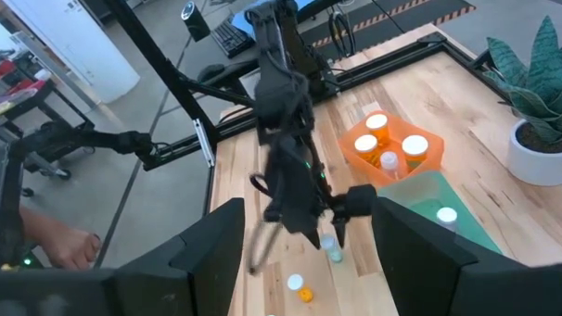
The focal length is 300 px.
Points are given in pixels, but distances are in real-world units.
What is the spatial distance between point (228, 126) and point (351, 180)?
519 mm

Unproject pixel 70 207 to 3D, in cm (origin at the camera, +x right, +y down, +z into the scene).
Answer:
(-210.0, 49.2, 292.2)

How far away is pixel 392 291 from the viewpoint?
0.287 feet

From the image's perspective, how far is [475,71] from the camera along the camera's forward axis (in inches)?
28.83

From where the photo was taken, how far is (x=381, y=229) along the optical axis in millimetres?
93

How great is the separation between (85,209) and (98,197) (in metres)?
0.15

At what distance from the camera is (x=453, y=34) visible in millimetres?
2463

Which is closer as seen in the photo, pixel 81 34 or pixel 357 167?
pixel 357 167

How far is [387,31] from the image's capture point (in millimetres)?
2851

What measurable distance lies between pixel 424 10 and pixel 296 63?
279.1 cm

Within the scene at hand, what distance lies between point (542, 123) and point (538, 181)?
12.1cm

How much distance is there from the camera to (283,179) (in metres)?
0.38

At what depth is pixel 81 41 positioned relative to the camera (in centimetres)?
369.7

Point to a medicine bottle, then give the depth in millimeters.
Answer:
(330, 247), 506 millimeters

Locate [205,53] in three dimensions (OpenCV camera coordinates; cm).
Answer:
(-39.3, -54.4, 154.3)

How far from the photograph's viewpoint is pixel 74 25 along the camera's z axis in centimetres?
358.5

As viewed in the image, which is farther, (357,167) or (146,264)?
(357,167)

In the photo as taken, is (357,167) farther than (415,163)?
Yes
